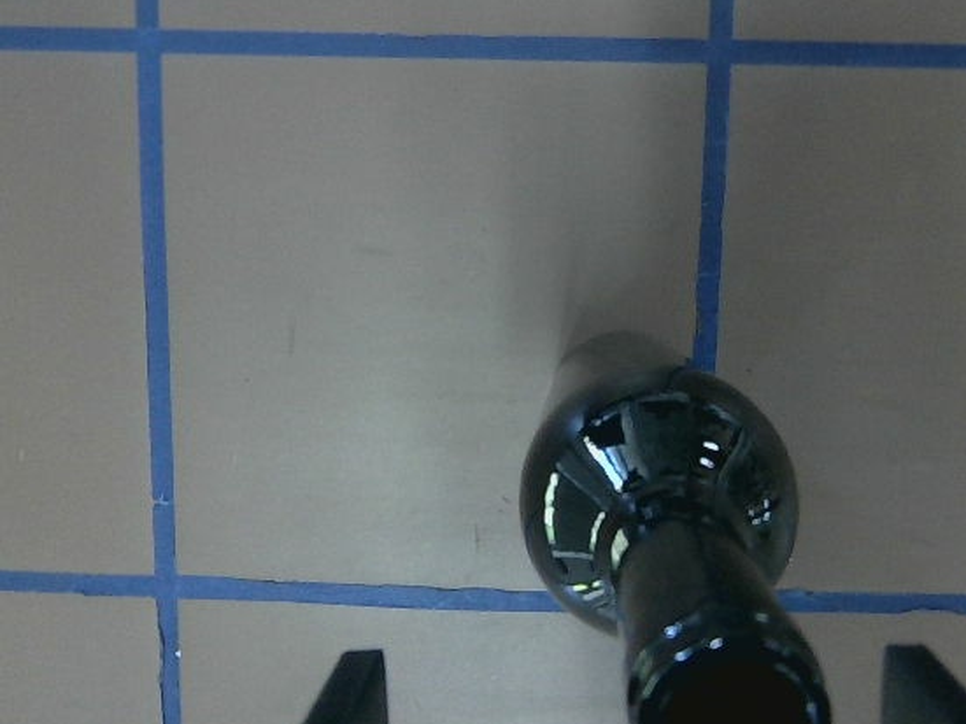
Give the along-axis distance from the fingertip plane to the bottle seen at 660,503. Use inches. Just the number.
0.6
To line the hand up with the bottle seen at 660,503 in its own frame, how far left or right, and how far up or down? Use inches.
0.3 right, 1.1 up
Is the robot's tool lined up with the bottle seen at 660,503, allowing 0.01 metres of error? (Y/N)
N
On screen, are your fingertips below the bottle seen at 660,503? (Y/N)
Y
